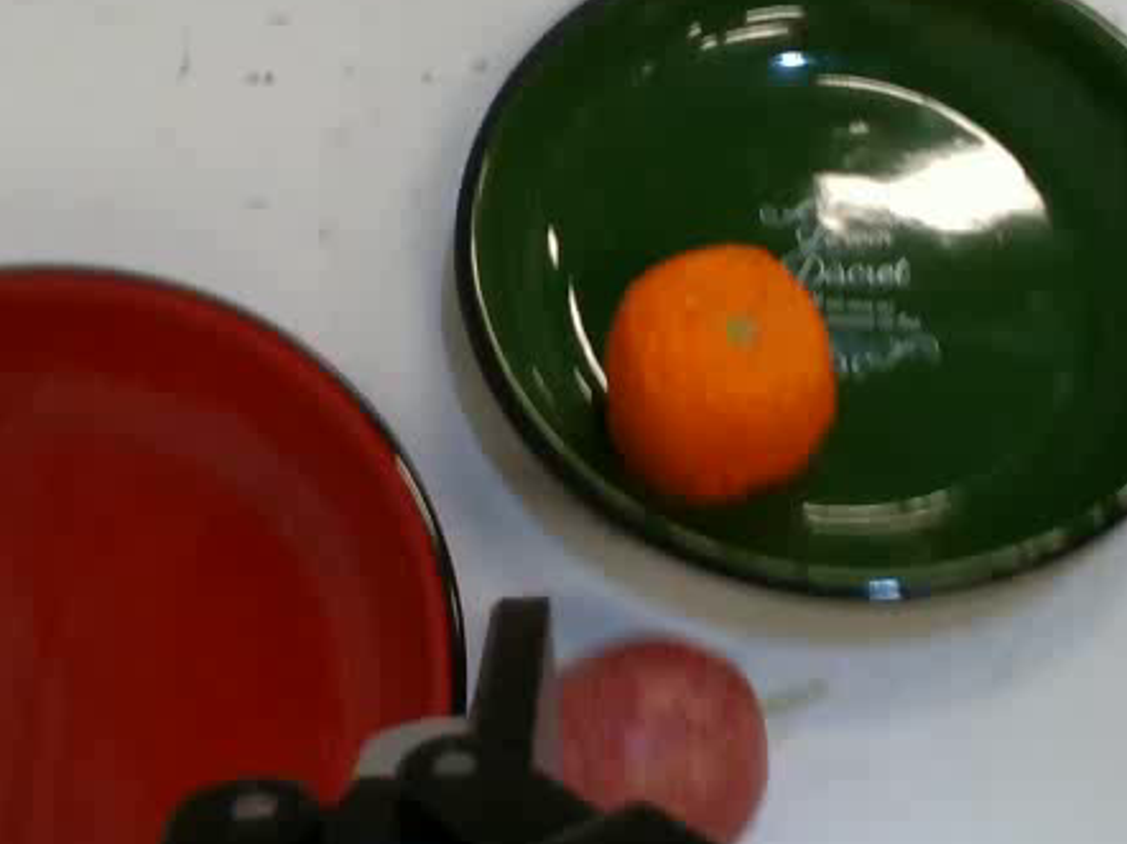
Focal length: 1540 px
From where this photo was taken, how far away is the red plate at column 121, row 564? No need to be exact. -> about 42 cm
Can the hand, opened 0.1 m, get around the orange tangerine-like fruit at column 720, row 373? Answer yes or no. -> yes
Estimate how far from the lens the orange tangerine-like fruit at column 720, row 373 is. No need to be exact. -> about 40 cm
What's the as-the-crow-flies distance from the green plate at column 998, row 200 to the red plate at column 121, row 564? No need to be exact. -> about 28 cm
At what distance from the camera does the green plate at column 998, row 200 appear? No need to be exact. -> about 48 cm
